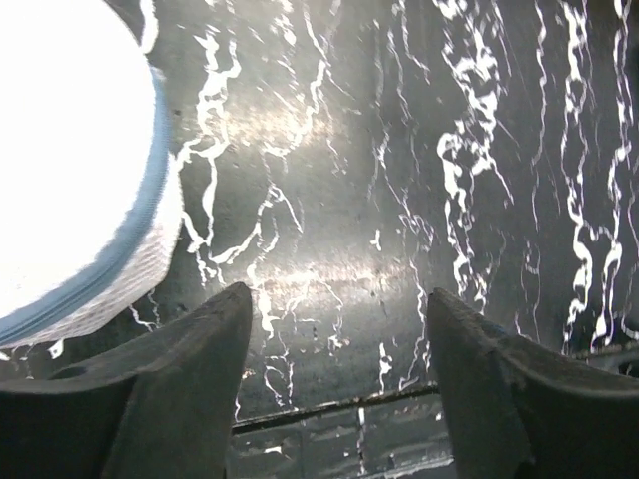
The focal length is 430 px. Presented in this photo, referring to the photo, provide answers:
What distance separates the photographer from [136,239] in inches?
6.78

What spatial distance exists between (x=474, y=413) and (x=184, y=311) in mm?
253

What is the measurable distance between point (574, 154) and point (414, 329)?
224 millimetres

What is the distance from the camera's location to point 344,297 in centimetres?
34.3

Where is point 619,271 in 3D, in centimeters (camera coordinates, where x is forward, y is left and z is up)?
(42.0, -30.7, -3.3)

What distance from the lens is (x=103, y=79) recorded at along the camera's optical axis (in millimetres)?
166

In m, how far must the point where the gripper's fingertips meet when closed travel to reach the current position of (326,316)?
0.196

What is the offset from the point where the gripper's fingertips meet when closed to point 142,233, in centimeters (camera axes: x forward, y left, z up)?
(2.4, 7.6, 2.2)

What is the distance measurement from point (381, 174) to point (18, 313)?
0.823 ft

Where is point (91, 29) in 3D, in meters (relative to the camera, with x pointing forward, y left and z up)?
(0.165, 0.085, 0.078)

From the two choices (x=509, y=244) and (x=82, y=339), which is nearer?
(x=82, y=339)

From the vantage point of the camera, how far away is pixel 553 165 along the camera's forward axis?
1.257 ft

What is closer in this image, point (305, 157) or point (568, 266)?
point (305, 157)

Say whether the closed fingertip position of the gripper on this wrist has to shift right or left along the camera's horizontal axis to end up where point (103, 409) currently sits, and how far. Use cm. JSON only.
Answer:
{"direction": "left", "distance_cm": 3.6}

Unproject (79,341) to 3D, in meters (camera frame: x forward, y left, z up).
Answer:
(0.295, 0.160, -0.068)

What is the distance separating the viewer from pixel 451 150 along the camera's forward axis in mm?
354

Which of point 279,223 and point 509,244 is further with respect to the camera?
point 509,244

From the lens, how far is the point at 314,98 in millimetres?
319

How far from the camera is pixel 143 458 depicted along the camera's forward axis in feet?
0.236

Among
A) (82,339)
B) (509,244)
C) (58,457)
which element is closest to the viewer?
(58,457)

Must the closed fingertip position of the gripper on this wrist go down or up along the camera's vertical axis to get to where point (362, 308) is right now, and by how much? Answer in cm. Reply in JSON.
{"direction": "down", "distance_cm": 3.7}

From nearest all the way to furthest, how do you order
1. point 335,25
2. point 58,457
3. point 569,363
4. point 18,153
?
point 58,457 < point 569,363 < point 18,153 < point 335,25

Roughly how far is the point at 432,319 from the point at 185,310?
0.716 ft

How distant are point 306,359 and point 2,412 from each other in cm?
30.4

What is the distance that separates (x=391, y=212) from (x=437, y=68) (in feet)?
0.398

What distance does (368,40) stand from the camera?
1.066ft

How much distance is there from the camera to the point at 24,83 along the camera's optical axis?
158 mm
